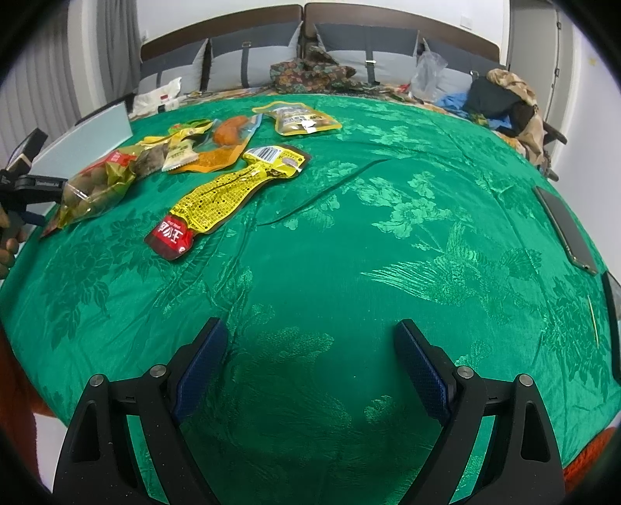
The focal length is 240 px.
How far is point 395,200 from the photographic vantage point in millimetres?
195

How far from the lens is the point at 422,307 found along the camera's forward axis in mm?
127

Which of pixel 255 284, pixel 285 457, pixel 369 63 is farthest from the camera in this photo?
pixel 369 63

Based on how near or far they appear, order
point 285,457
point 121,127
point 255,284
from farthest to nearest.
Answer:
point 121,127, point 255,284, point 285,457

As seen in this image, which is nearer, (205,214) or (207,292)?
(207,292)

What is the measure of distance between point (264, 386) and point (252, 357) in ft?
0.053

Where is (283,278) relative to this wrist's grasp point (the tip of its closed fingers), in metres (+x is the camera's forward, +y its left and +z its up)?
(0.014, 0.016, 0.024)

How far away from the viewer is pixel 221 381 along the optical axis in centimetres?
10.1

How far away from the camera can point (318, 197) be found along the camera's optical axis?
0.647 ft

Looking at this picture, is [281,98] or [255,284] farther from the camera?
[281,98]

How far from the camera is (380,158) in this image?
0.249 m

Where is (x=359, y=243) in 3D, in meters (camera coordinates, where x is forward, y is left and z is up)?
(0.161, -0.035, 0.009)

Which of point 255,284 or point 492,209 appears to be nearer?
point 255,284

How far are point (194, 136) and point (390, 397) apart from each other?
14.56 inches

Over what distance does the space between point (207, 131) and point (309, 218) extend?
9.88 inches

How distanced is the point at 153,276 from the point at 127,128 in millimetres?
530

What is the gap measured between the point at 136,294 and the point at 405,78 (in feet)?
4.668

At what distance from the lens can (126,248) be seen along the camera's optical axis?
162mm

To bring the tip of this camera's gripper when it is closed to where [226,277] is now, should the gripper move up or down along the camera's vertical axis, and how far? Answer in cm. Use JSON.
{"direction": "up", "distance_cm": 2.4}

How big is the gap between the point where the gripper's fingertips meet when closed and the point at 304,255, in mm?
45

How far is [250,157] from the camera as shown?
22.4 cm

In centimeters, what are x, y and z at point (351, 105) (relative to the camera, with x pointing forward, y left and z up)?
(43.6, -9.4, 32.5)

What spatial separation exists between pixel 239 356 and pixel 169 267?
0.084m

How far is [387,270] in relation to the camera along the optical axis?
0.145 m

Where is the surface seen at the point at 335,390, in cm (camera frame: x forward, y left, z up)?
(10.0, -1.3, -6.2)

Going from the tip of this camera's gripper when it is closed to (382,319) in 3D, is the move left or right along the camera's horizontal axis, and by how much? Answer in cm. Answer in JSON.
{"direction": "right", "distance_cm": 4.0}

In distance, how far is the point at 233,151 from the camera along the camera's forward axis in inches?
9.86
